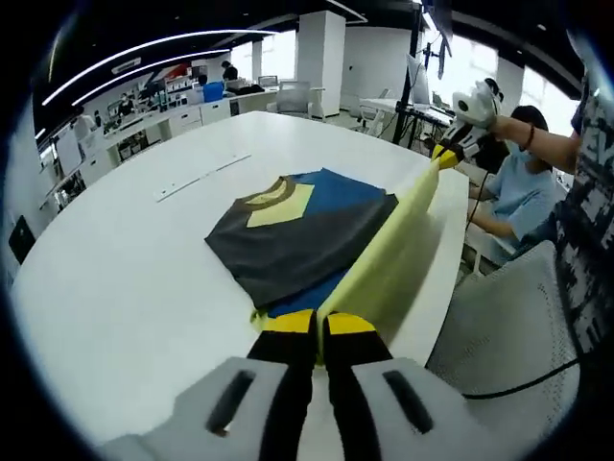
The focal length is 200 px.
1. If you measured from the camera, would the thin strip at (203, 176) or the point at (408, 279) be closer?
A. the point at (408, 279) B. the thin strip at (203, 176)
A.
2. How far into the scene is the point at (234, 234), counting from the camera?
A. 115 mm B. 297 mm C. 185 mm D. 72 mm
B.
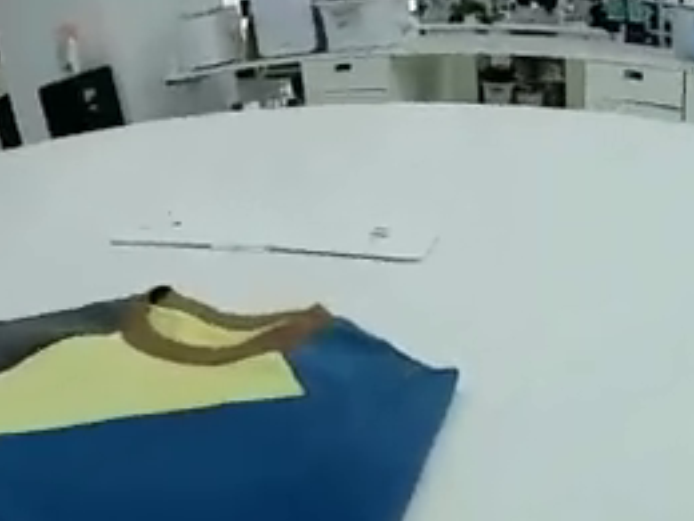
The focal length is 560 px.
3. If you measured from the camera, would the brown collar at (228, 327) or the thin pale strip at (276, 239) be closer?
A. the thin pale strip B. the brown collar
B.
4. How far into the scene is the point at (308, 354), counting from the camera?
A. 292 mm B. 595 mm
A.
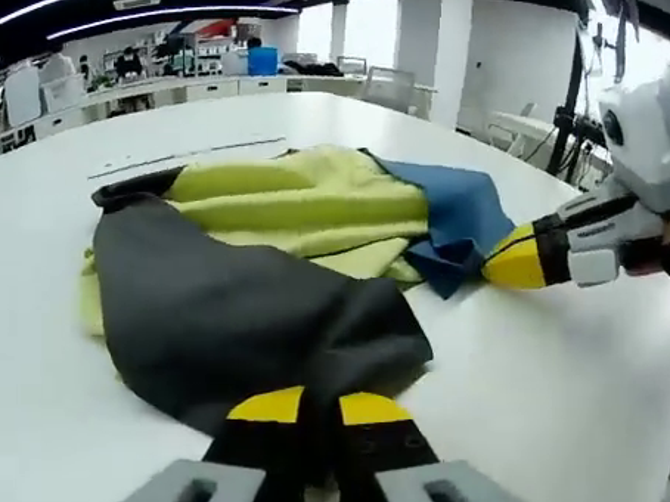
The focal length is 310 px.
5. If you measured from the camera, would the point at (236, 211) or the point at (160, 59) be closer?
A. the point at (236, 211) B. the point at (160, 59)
A.
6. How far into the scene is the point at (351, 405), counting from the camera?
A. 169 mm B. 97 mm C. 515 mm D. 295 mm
B.
